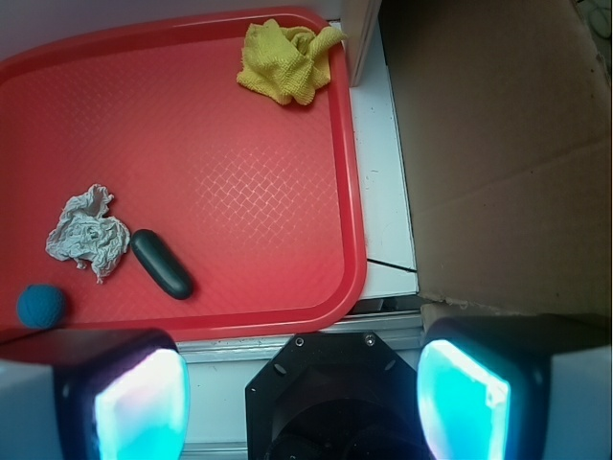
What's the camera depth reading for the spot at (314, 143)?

11.6 inches

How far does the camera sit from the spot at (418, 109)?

9.6 inches

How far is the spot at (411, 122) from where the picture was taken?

10.3 inches

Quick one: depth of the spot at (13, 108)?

12.0 inches

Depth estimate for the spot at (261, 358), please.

11.0 inches

